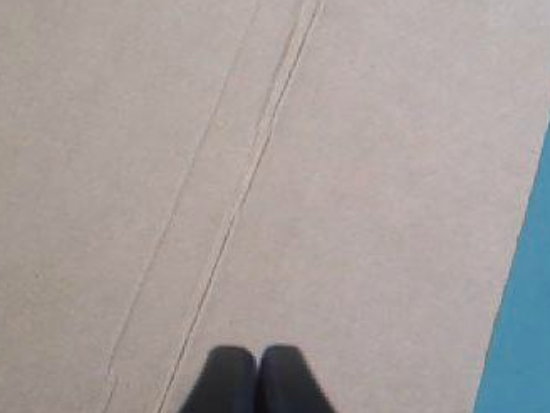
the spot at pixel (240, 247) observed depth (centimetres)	29.1
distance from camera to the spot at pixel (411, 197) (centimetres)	30.3
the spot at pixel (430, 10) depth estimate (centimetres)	32.8
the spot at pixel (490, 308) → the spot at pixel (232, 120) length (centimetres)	11.4
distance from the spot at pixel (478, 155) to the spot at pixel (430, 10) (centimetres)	6.2
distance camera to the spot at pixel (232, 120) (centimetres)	30.5
